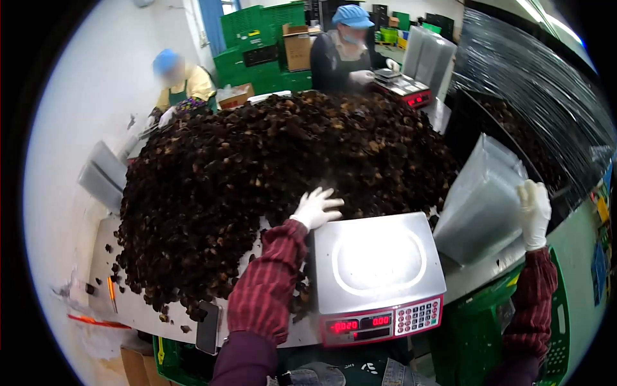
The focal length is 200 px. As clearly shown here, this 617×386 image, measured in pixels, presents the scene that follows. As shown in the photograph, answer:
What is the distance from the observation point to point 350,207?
1.865ft

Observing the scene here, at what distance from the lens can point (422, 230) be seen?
0.454 metres

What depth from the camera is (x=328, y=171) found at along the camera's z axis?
1.870ft

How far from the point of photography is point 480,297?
0.431m

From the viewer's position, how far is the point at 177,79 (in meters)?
0.915

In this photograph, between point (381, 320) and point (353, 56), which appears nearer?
point (381, 320)

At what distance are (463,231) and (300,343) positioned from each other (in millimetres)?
504

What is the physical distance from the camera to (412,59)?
93.2 centimetres

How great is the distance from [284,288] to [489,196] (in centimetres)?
45.8

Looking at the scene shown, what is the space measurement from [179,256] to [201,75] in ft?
4.170

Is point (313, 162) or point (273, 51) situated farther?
point (273, 51)

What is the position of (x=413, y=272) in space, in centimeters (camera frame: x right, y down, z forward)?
(19.8, 15.8, 39.5)

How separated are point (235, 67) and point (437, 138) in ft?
8.185

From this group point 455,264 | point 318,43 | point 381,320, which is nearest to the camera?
point 381,320

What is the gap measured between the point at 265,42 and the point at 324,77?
141.6 cm

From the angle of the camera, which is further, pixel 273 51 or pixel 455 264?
pixel 273 51

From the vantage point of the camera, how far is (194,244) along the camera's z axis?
0.513m

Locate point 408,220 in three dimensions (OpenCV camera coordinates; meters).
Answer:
(0.210, 0.045, 0.472)

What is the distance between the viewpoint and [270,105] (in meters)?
0.582

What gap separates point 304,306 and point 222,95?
234.7 centimetres

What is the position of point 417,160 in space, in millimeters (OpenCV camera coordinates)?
(306, -142, 603)

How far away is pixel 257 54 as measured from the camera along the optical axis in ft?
5.813

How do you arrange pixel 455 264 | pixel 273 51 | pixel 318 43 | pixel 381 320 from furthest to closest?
pixel 273 51, pixel 318 43, pixel 455 264, pixel 381 320
